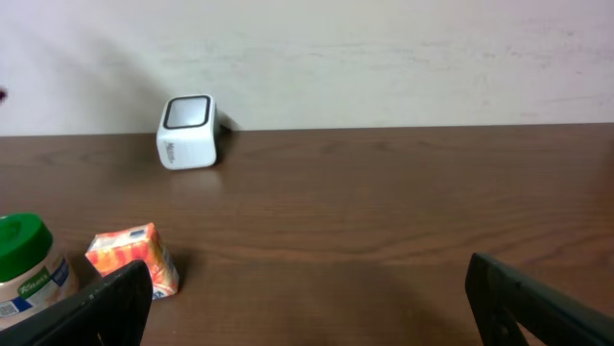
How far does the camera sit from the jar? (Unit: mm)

261 mm

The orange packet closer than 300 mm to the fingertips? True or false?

true

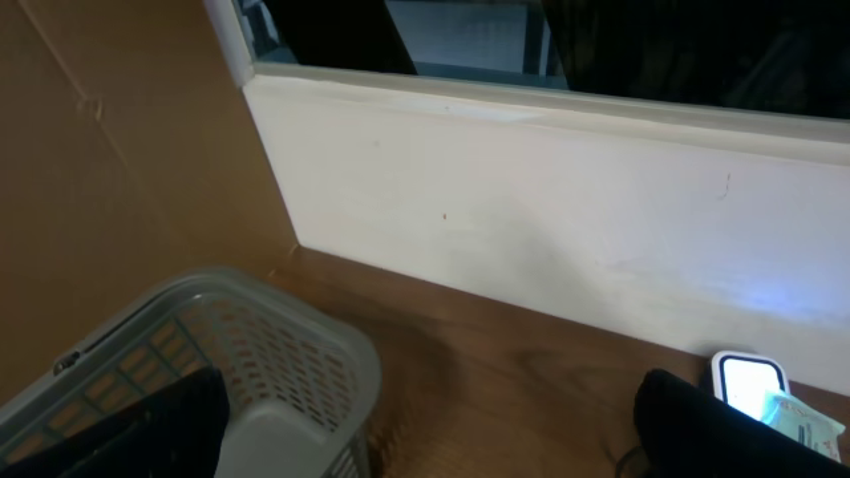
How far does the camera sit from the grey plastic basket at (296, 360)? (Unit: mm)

504 mm

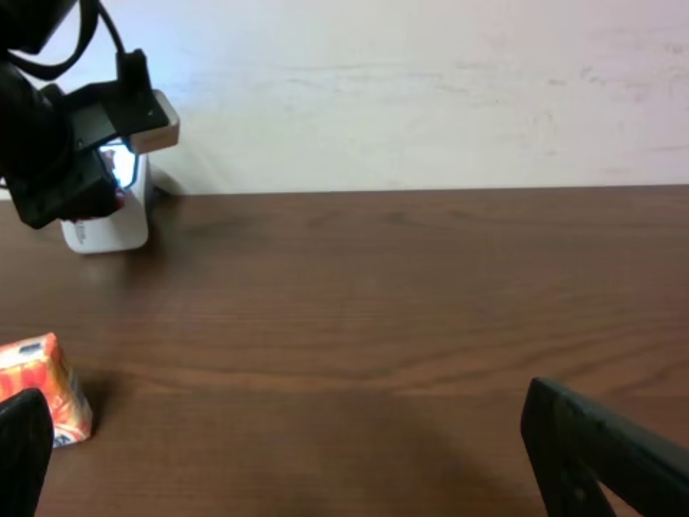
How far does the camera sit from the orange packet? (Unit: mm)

254 mm

